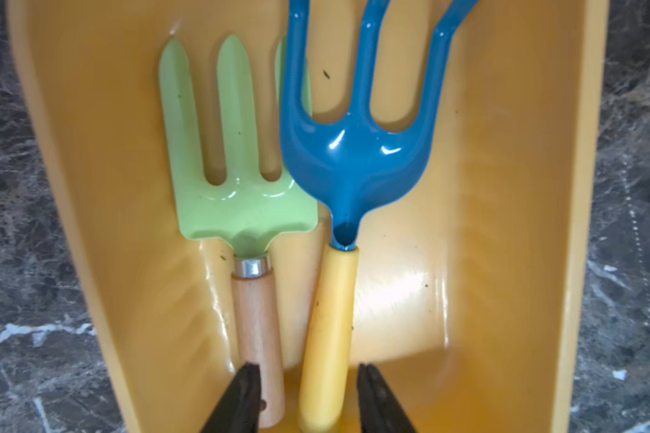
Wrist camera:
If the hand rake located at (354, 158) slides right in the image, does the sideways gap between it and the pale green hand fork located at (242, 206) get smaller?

No.

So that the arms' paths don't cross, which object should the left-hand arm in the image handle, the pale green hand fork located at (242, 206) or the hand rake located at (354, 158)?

The pale green hand fork.

